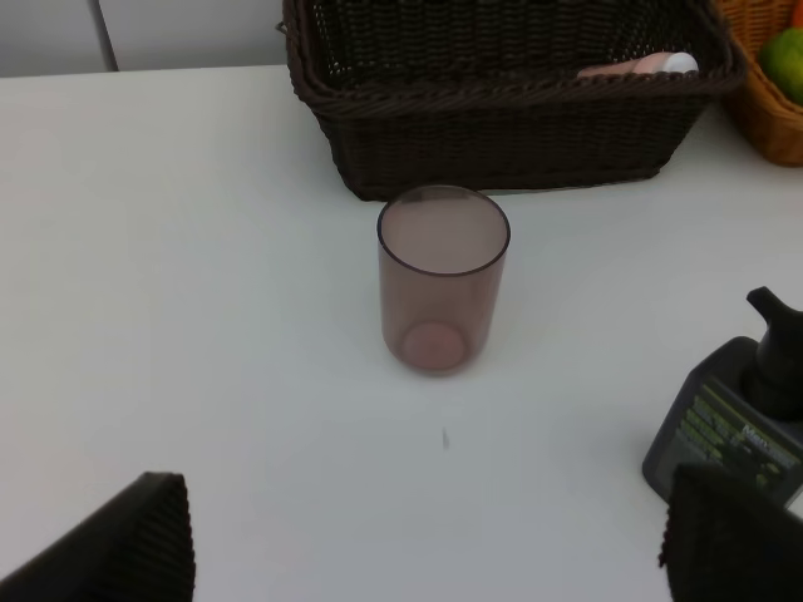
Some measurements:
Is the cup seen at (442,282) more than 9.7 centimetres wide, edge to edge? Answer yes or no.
no

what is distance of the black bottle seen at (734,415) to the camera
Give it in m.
It's 0.335 metres away.

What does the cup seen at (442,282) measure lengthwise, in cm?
I'd guess 11.0 centimetres.

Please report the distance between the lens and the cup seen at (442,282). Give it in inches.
14.9 inches.

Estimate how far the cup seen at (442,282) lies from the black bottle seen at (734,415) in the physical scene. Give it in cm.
That's roughly 14.5 centimetres.

